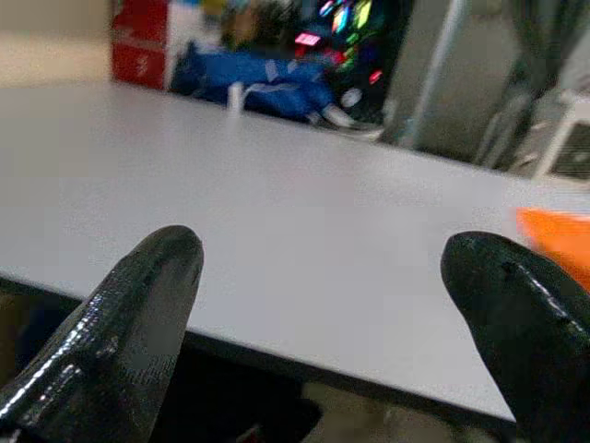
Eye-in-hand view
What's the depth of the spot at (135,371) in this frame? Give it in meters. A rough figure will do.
approximately 0.06 meters
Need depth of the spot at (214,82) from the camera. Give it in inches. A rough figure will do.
approximately 34 inches
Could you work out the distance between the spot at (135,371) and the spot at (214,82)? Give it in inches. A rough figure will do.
approximately 34 inches
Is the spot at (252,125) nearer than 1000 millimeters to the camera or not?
yes
